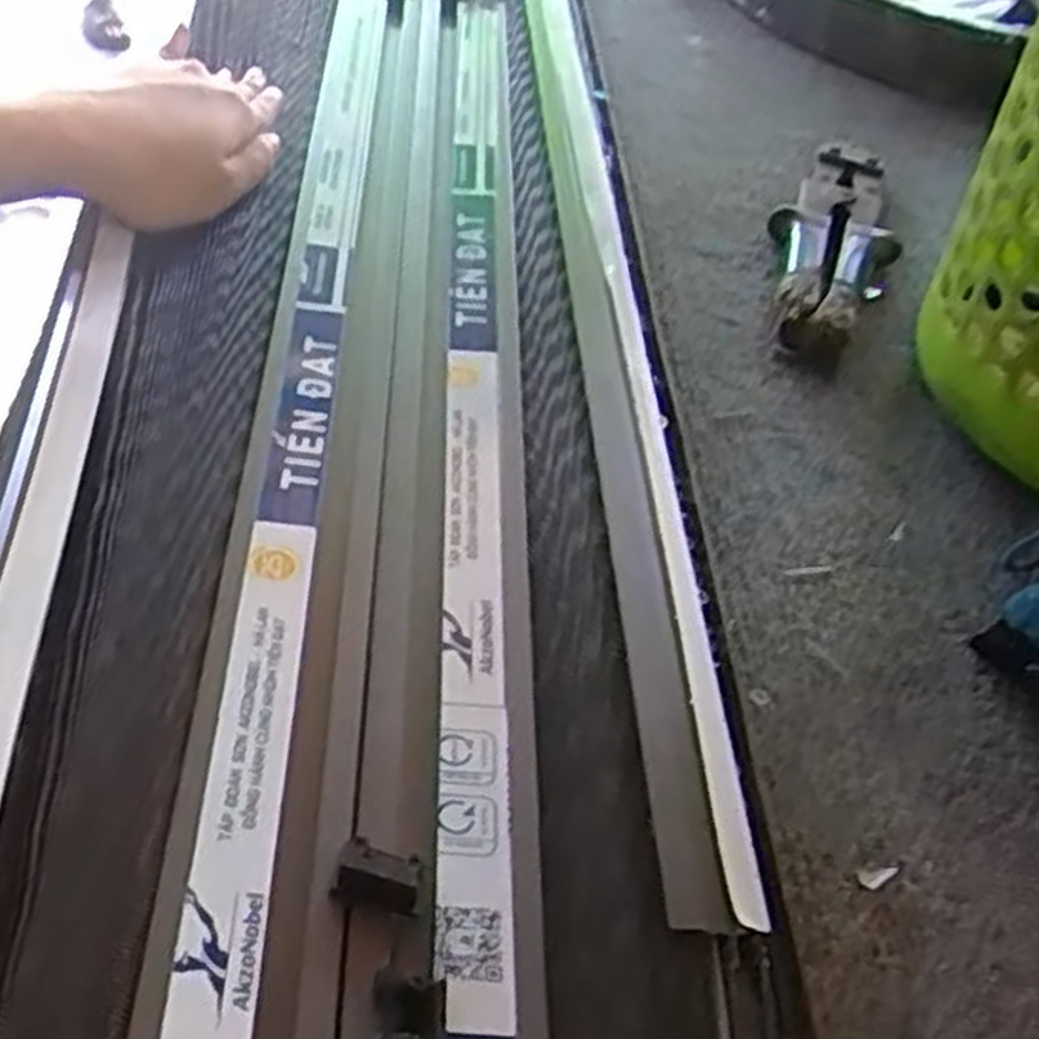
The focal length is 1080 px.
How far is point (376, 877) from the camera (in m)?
0.265
